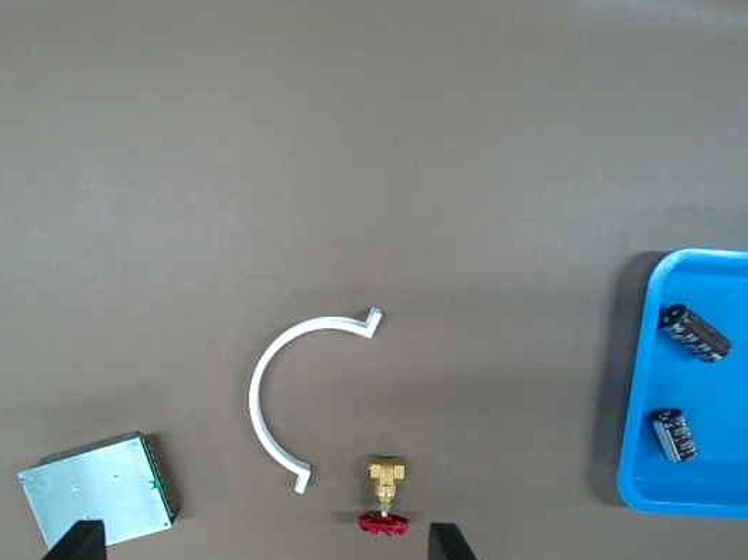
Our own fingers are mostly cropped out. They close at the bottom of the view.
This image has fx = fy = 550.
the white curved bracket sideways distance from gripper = Right: 6.9 cm
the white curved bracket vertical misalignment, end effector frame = Up: 4.6 cm
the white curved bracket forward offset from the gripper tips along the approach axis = 36.5 cm
